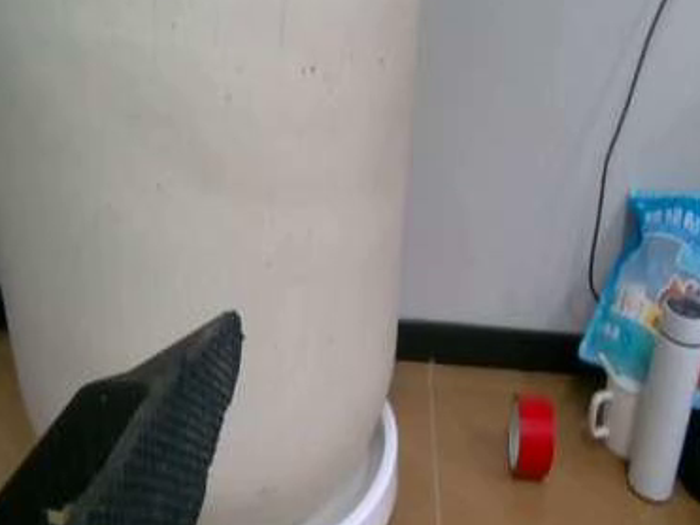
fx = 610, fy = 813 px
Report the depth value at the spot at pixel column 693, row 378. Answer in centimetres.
Approx. 76.5 centimetres.

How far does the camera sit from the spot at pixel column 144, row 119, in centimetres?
Approx. 45.9 centimetres.

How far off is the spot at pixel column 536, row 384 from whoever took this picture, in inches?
Approx. 41.7 inches.

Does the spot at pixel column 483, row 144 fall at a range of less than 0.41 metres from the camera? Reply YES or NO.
NO.

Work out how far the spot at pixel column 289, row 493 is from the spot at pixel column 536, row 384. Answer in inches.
Approx. 24.2 inches.

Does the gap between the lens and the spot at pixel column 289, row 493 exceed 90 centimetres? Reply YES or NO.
NO.

